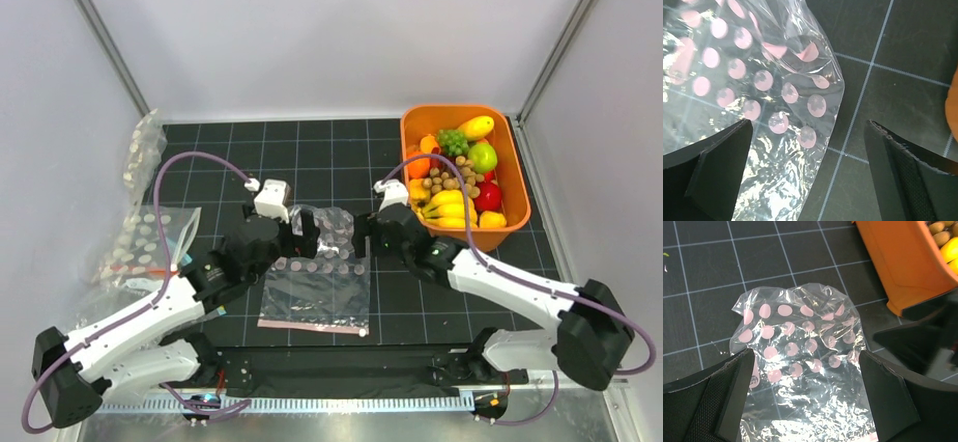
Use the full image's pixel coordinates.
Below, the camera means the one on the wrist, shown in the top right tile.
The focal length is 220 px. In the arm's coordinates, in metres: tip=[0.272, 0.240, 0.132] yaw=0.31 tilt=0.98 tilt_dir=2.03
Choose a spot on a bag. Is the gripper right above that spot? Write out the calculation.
Bag: pixel (742, 105)
Going straight down, the gripper lands at: (829, 122)
Gap right in the image: about -0.112 m
Gap up in the image: about 0.020 m
Image right, in the arm's axes = (cos(yaw), sin(yaw)) = (cos(0.31), sin(0.31)) = (0.952, 0.305)
Image up, in the arm's axes = (-sin(yaw), cos(yaw)) = (-0.305, 0.952)
Move = gap right * image right + gap up * image up = -0.112 * (0.952, 0.305) + 0.020 * (-0.305, 0.952) = (-0.113, -0.015) m
Goal = tip + move = (0.272, 0.240) + (-0.113, -0.015) = (0.159, 0.225) m
Length of the move = sqrt((-0.113)^2 + (-0.015)^2) = 0.114 m
Lined up (within 0.02 m)? 0.114 >= 0.02, so no
